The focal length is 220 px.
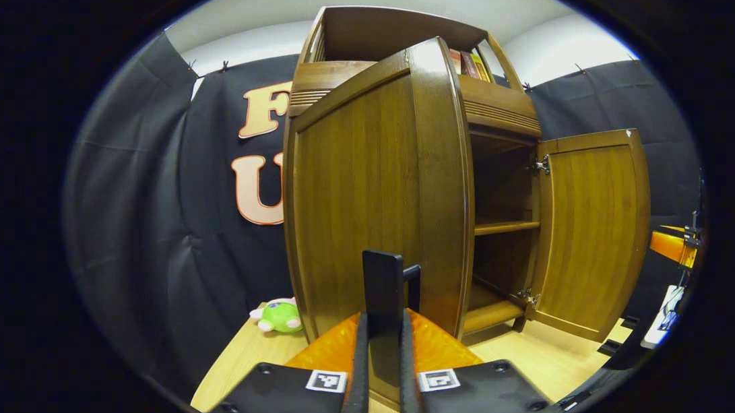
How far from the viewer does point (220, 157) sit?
30.25 inches

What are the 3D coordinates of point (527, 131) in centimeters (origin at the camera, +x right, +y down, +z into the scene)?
(37.2, -20.9, 37.5)

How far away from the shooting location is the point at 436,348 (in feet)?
0.255

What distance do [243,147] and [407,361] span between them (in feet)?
3.156

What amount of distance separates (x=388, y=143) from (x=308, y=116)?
179 mm

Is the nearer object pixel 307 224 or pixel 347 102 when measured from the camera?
pixel 347 102

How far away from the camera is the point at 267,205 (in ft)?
2.633

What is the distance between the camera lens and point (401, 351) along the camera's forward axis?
78 millimetres

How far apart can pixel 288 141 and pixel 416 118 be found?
0.251 m

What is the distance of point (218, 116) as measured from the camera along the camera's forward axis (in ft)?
2.472

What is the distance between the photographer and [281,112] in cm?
78.8

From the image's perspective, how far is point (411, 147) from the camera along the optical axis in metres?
0.160

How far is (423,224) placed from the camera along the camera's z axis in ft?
0.485

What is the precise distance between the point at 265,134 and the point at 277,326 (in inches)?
31.67

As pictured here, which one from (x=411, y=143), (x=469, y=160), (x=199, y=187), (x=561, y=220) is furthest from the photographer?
(x=199, y=187)

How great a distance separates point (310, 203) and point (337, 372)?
26.0cm

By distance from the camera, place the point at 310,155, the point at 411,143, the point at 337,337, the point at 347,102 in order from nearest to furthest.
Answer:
1. the point at 337,337
2. the point at 411,143
3. the point at 347,102
4. the point at 310,155

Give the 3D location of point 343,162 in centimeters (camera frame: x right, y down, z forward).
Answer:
(-2.7, -5.5, 23.1)

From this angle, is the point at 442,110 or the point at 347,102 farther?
the point at 347,102

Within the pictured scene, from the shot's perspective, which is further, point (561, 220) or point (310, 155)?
point (561, 220)

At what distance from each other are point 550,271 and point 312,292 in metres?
0.536

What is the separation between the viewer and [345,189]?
0.752ft

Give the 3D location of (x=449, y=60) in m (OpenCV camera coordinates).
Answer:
(0.061, -0.133, 0.125)
